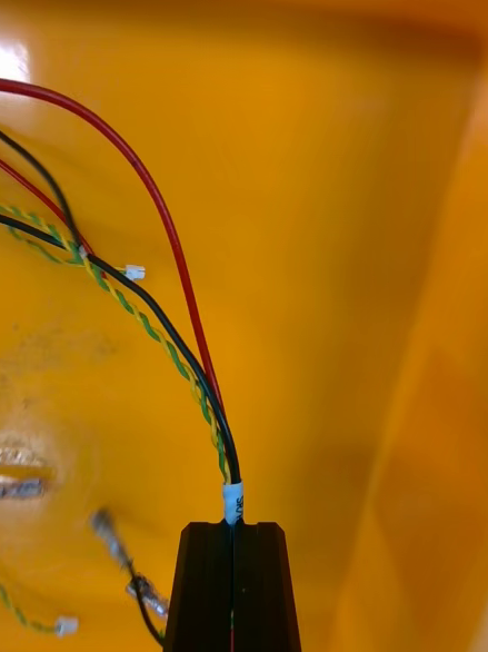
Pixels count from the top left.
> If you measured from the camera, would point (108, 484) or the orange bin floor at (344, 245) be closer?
The orange bin floor at (344, 245).
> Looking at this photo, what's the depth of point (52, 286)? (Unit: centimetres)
Approximately 14.4 centimetres.
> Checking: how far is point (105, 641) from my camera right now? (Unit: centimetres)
Approximately 19.5 centimetres.
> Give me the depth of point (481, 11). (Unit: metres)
Approximately 0.116 metres.
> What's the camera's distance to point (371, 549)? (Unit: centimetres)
Approximately 17.0 centimetres.
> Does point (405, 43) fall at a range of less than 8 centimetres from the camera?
No.
